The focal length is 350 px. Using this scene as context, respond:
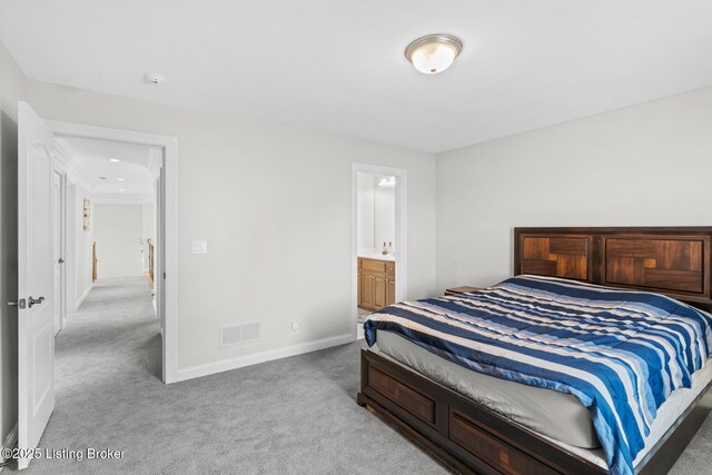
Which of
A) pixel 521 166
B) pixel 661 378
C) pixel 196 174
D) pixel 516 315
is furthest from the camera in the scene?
pixel 521 166

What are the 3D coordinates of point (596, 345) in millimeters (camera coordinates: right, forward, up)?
(1290, 1877, -578)

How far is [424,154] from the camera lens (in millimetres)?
4883

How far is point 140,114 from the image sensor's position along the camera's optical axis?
2963mm

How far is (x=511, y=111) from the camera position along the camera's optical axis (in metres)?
3.28

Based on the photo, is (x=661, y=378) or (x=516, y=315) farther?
(x=516, y=315)

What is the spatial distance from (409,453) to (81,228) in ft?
24.0

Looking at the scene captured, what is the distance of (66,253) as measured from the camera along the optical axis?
5.15 meters

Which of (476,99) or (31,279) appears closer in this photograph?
(31,279)

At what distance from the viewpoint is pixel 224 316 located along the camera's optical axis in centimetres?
337

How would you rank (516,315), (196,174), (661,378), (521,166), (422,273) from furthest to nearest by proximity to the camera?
(422,273)
(521,166)
(196,174)
(516,315)
(661,378)

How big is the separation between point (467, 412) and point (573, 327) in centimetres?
94

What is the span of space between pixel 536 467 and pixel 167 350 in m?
2.89

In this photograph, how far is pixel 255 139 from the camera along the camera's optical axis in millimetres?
3529

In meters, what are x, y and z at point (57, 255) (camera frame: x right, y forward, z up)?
(-4.04, 4.74, -0.24)

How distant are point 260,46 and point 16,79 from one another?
1.68 m

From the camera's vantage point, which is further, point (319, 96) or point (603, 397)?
point (319, 96)

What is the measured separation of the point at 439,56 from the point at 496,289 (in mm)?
2236

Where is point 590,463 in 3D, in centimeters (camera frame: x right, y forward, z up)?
(95, 142, -92)

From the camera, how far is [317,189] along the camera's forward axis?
3.94 metres

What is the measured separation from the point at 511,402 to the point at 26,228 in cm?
271

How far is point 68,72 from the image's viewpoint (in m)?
2.48

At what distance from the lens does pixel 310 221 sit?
3.90 meters
